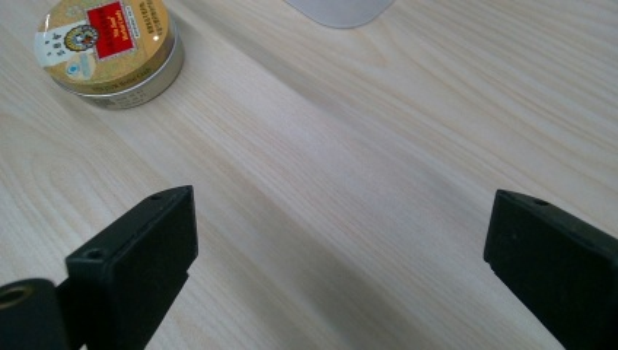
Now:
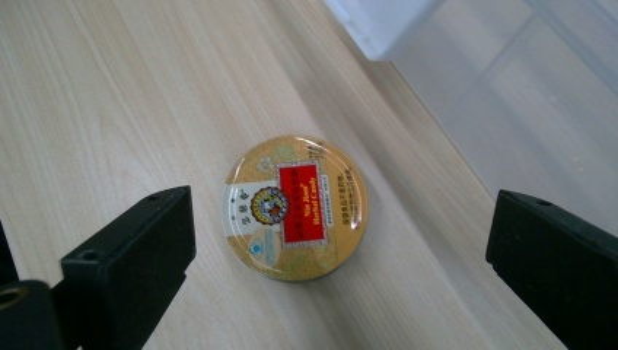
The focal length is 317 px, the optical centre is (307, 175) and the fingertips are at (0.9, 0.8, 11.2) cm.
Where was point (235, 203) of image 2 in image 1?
[49, 43]
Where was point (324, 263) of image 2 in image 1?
[135, 63]
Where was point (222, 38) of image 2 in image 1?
out of view
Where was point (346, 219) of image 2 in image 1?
[150, 30]
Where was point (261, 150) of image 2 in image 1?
[68, 3]
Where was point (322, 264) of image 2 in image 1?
[134, 64]
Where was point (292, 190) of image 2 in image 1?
[101, 23]
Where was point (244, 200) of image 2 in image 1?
[57, 39]
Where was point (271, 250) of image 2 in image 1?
[87, 66]
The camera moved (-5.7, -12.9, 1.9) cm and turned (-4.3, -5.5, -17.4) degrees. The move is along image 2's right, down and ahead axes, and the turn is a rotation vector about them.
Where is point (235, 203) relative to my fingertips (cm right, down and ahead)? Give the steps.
Match in image 1: (49, 43)
Lens distortion: small
With the camera's turn undone = (49, 43) rotated by (4.3, 5.5, 17.4) degrees = (138, -42)
Disparity in y = -42 - 203 = -245 px
Pixels from centre = -42 - 175 = -217 px
Depth = (focal length * move down - pixels from centre * move ahead) / disparity = (317 * (-12.9) - (-217) * 1.9) / (-245) = (-4089.3 - (-412.3)) / (-245) = -3677 / (-245) = 15.0 cm
Right of the camera = (x - centre x) * depth / focal length = (235 - 307) * 15.0 / 317 = -3.4 cm
Down from the camera = (y - centre y) * depth / focal length = (203 - 175) * 15.0 / 317 = 1.3 cm
Offset = (right, down, depth) - fingertips = (-3.4, 1.3, 15.0) - (0.9, 0.8, 11.2) = (-4.3, 0.5, 3.8) cm
Is that point where the fingertips would close? no
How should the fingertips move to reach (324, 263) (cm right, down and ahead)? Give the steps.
Match in image 1: (135, 63)
Lens distortion: small
With the camera's turn undone = (135, 63) rotated by (4.3, 5.5, 17.4) degrees = (211, -1)
Disparity in y = -1 - 263 = -264 px
Pixels from centre = -1 - 175 = -176 px
Depth = (focal length * move down - pixels from centre * move ahead) / disparity = (317 * (-12.9) - (-176) * 1.9) / (-264) = (-4089.3 - (-334.4)) / (-264) = -3754.9 / (-264) = 14.2 cm
Right of the camera = (x - centre x) * depth / focal length = (324 - 307) * 14.2 / 317 = 0.8 cm
Down from the camera = (y - centre y) * depth / focal length = (263 - 175) * 14.2 / 317 = 3.9 cm
Offset = (right, down, depth) - fingertips = (0.8, 3.9, 14.2) - (0.9, 0.8, 11.2) = (-0.1, 3.1, 3.0) cm
Is that point where the fingertips would close? no
